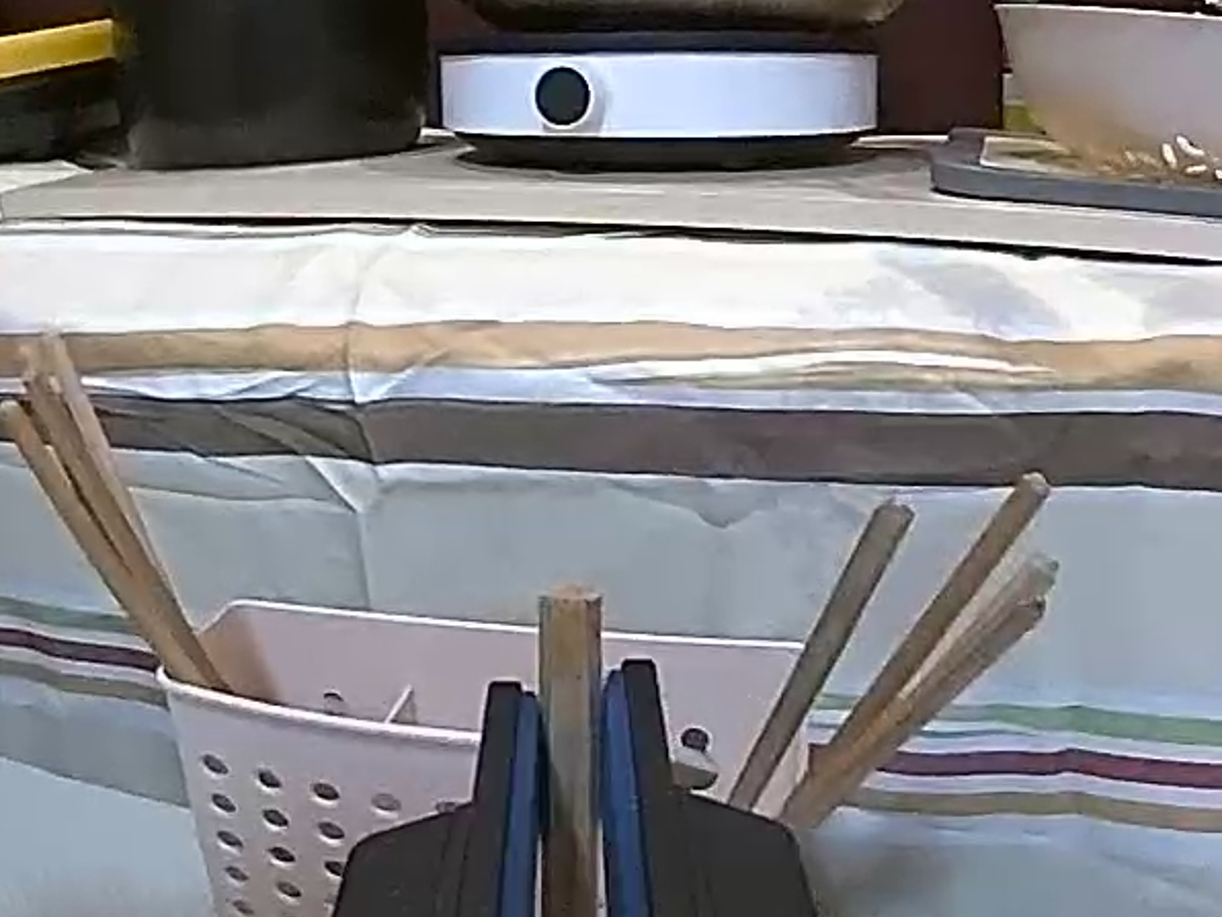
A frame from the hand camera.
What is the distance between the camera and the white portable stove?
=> ~0.600 metres
